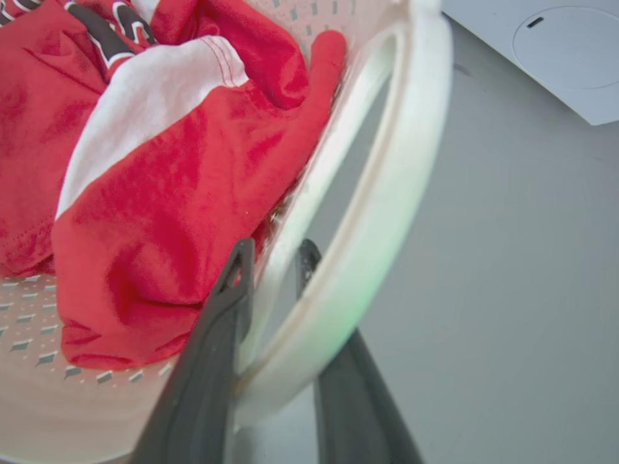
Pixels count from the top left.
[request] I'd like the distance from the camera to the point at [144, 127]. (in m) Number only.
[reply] 0.14
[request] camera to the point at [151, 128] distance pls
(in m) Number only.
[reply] 0.15
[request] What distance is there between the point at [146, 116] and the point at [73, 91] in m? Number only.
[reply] 0.04
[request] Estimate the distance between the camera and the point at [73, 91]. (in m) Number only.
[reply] 0.14
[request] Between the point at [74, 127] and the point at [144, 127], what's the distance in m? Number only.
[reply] 0.04
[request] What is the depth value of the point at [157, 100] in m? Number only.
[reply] 0.15
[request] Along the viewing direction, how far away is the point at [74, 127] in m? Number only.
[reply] 0.14
